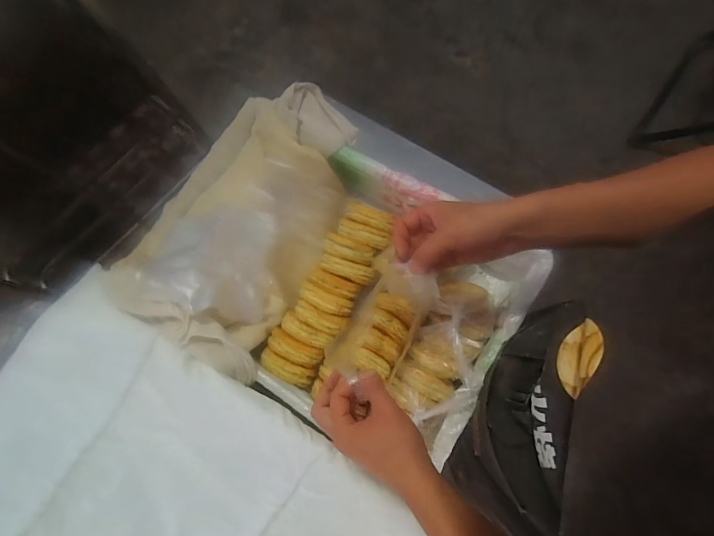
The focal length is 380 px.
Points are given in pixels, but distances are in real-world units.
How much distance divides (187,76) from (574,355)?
203.8 cm

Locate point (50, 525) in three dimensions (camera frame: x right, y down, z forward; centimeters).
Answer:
(-44.2, 37.1, 54.6)

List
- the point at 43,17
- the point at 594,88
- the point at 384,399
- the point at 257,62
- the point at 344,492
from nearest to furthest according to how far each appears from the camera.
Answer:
1. the point at 384,399
2. the point at 344,492
3. the point at 43,17
4. the point at 594,88
5. the point at 257,62

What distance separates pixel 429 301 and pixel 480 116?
1.38 metres

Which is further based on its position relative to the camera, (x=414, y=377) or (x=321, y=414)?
(x=414, y=377)

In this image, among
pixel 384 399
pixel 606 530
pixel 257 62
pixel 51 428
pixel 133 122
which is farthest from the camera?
pixel 257 62

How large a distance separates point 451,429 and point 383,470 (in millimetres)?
188

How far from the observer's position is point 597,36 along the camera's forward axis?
1.65 meters

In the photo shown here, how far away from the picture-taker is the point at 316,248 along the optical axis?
73.1 cm

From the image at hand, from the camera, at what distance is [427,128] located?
66.66 inches

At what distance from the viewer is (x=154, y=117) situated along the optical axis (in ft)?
3.95

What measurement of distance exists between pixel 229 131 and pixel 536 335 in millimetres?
607

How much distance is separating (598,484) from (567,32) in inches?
78.05

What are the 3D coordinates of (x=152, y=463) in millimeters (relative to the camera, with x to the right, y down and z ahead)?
(-292, 279, 540)

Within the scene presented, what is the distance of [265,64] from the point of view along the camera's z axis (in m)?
1.97

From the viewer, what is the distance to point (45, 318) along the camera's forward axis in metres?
0.59

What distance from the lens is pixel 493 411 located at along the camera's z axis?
0.44 m

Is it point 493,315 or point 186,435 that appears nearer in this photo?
point 186,435

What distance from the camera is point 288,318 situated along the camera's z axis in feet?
2.12

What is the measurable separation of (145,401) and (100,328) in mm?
153

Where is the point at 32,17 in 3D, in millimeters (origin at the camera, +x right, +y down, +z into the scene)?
(-671, -517, 782)

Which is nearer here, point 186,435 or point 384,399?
point 384,399

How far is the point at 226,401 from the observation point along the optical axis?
532mm
